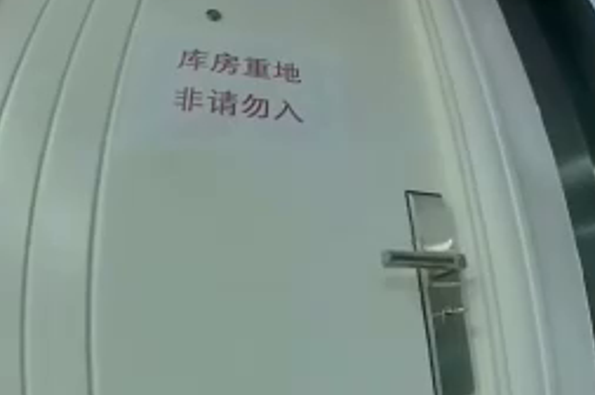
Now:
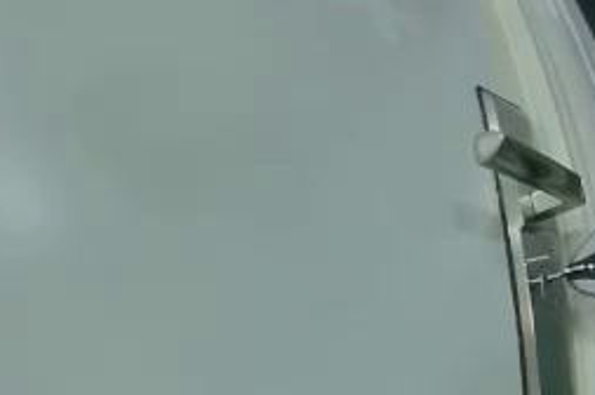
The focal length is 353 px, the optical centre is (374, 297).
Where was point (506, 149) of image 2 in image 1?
[393, 256]
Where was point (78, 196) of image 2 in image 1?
[201, 301]
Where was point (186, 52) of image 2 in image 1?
[234, 220]
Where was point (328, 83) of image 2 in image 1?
[306, 220]
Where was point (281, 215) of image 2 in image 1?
[288, 298]
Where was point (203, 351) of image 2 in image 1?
[260, 361]
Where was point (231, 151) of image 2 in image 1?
[263, 271]
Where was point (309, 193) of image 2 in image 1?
[301, 285]
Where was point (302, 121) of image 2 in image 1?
[295, 247]
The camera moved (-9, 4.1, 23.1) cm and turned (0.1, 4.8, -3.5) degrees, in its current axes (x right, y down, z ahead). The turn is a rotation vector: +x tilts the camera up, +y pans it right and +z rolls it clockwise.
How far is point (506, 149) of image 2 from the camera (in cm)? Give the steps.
In image 1: (393, 256)
Lens distortion: too large to triangulate
Depth by eye ≈ 19.8 cm
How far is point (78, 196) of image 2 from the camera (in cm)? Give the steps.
In image 1: (201, 301)
Lens distortion: too large to triangulate
Depth by eye ≈ 13.9 cm
